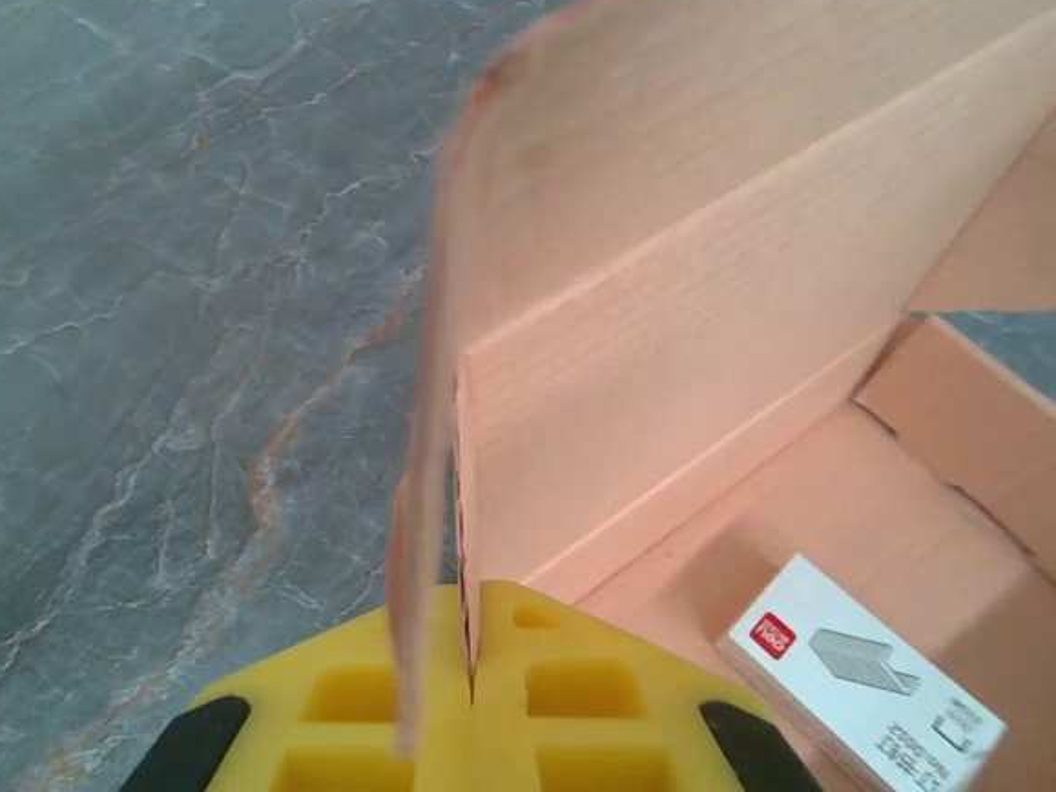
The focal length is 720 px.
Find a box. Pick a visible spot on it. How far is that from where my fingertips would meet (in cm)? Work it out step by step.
Where the fingertips would meet: at (472, 621), depth ≈ 9.4 cm
Box: at (883, 710), depth ≈ 16.5 cm
Ahead = object depth - fingertip depth = 16.5 - 9.4 = 7.1 cm
Right of the fingertips ≈ 9.6 cm
Down from the fingertips ≈ 4.8 cm
Straight-line distance = sqrt(ahead^2 + right^2 + down^2) = sqrt(7.1^2 + 9.6^2 + 4.8^2) = 12.9 cm
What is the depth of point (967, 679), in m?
0.188
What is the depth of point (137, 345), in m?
0.204
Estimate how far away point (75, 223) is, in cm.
21.6
